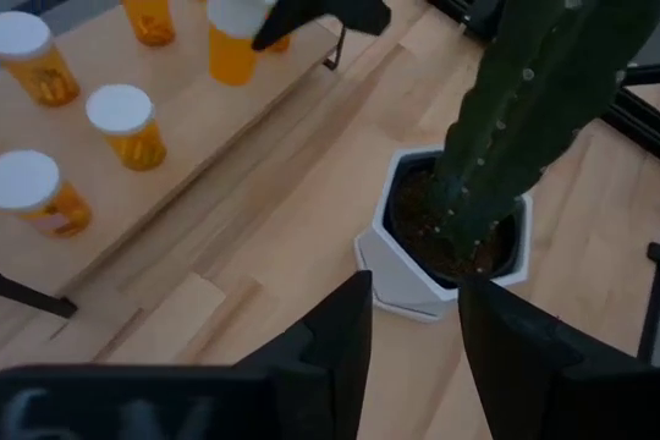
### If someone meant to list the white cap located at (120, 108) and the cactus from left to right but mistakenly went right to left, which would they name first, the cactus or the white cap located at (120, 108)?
the cactus

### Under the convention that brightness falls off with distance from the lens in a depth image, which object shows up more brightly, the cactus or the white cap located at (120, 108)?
the cactus

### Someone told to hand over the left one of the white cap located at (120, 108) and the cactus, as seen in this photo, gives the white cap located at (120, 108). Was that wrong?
no

